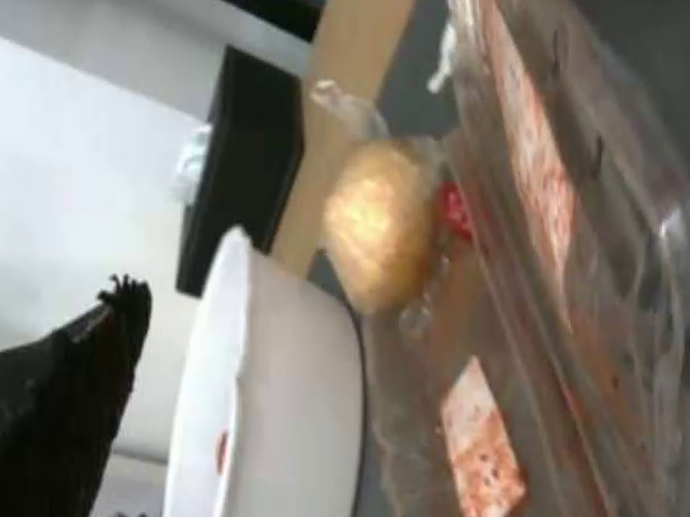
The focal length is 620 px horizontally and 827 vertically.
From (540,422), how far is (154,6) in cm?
80.6

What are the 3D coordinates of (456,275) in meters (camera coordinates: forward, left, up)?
(0.330, -0.060, -0.006)

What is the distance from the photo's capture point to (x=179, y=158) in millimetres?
750

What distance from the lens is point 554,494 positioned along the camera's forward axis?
8.84 inches

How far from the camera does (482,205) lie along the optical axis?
280 millimetres

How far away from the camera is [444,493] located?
0.269m

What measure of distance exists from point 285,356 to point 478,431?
140 mm

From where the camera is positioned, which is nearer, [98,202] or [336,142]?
[336,142]

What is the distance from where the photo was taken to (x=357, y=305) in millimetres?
374

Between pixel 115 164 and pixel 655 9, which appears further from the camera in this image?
pixel 115 164

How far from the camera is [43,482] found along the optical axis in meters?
0.087

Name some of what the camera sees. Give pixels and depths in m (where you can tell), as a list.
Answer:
- bowl [267, 457]: 0.351 m
- clamshell box [561, 357]

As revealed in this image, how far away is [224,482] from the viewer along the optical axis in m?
0.334

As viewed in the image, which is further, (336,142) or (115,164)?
(115,164)

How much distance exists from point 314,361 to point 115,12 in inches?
24.26

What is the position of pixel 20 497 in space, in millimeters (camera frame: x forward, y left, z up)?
(82, 43, -24)

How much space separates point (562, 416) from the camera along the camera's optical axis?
22.5 centimetres

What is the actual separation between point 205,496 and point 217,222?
26.4 centimetres
